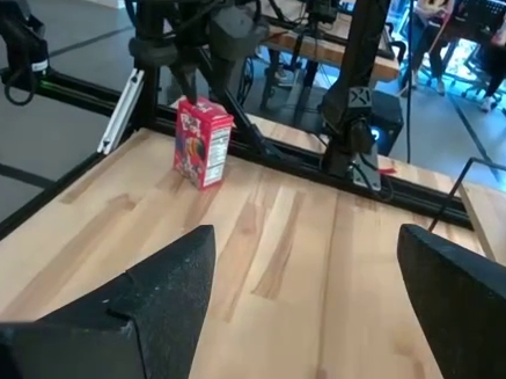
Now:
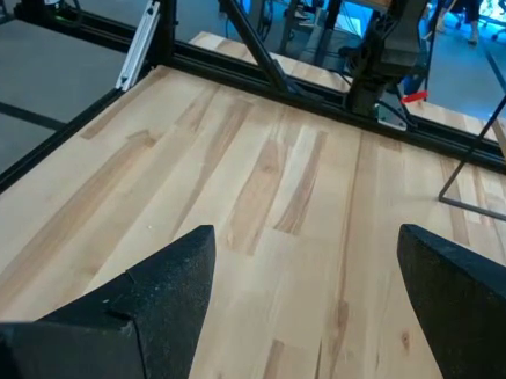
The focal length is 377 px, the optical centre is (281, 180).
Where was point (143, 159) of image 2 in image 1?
[121, 223]
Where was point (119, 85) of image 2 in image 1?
[101, 148]
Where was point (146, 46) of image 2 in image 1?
[129, 112]
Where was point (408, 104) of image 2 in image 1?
[381, 165]
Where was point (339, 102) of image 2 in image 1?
[316, 163]
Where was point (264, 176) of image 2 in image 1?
[242, 240]
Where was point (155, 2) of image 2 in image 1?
[140, 71]
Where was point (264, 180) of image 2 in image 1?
[242, 243]
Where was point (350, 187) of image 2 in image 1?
[327, 248]
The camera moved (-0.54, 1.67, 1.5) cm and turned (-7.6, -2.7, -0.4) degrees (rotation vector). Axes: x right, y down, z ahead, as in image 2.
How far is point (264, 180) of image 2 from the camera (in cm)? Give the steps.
Match in image 1: (242, 243)
Lens distortion: small
Corrected for the turn = (242, 243) rotated by (7.6, 2.7, 0.4) degrees = (260, 192)
Disparity in y = 192 − 180 = 12 px
Pixels from centre = 192 − 180 = 12 px
Depth = (focal length × move down − pixels from centre × move ahead) / disparity = (377 × 1.67 − 12 × 1.5) / 12 = (629.59 − 18) / 12 = 611.59 / 12 = 51.0 cm
